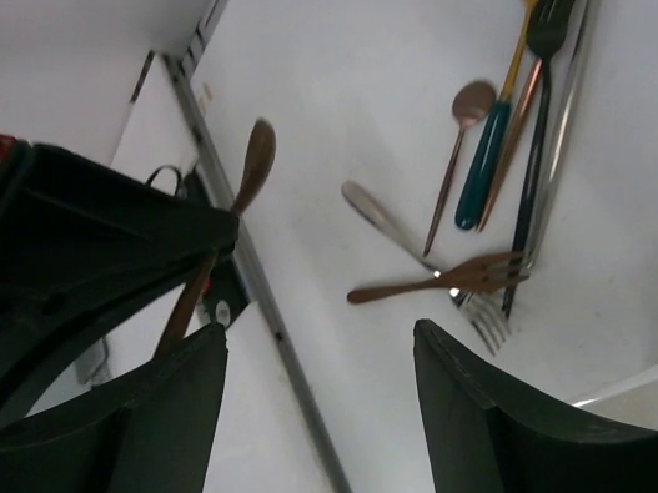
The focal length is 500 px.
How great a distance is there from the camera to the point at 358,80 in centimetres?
40.4

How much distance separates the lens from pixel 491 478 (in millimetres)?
72

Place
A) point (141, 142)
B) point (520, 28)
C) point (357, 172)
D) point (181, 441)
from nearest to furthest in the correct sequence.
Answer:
point (181, 441) < point (520, 28) < point (357, 172) < point (141, 142)

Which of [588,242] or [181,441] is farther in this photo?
[588,242]

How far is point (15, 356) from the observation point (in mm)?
151

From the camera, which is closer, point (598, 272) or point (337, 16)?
point (598, 272)

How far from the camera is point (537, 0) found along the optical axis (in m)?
0.281

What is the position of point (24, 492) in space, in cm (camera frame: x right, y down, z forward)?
(-3.4, 2.7, 5.3)

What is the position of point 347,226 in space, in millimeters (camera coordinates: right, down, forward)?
(16, -17, 417)

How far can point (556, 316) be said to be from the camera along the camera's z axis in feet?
0.941

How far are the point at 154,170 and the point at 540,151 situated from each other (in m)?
0.560

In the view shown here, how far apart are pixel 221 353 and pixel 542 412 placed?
0.303 ft

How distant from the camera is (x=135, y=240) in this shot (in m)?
0.188

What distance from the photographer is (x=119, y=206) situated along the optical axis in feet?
0.649

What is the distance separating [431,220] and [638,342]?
0.497 feet

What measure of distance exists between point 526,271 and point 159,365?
249mm

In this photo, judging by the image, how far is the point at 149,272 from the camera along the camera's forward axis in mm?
187

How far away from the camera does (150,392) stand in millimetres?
90

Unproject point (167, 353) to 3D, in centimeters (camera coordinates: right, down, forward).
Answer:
(-3.7, 2.5, 11.4)

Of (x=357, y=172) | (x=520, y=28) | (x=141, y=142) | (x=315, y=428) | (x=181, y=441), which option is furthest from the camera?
(x=141, y=142)

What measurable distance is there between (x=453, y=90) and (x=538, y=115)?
6.9cm

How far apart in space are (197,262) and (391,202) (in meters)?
0.209

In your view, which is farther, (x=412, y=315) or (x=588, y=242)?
(x=412, y=315)
